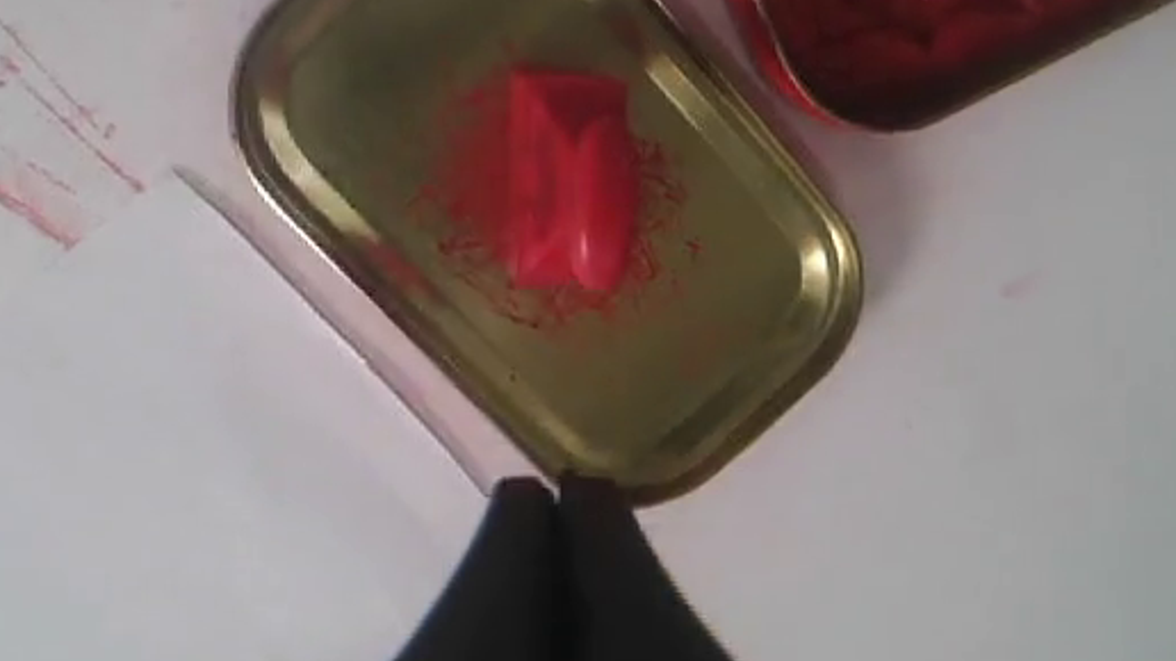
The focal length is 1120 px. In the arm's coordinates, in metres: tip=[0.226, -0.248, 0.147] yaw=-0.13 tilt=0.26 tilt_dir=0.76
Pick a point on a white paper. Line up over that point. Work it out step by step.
White paper: pixel (135, 541)
Going straight down, the gripper lands at: (449, 313)
Offset right in the image ≈ -0.068 m
Offset up in the image ≈ -0.048 m
Image right, in the arm's axes = (cos(yaw), sin(yaw)) = (cos(-0.13), sin(-0.13)) = (0.992, -0.130)
Image up, in the arm's axes = (-sin(yaw), cos(yaw)) = (0.130, 0.992)
Move = offset right · image right + offset up · image up = -0.068 · (0.992, -0.130) + (-0.048) · (0.130, 0.992) = (-0.074, -0.039) m
New position = tip + move = (0.226, -0.248) + (-0.074, -0.039) = (0.152, -0.287) m
Distance to move = √((-0.074)² + (-0.039)²) = 0.084 m
Lined up already (within 0.02 m)? 0.084 ≥ 0.02, so no
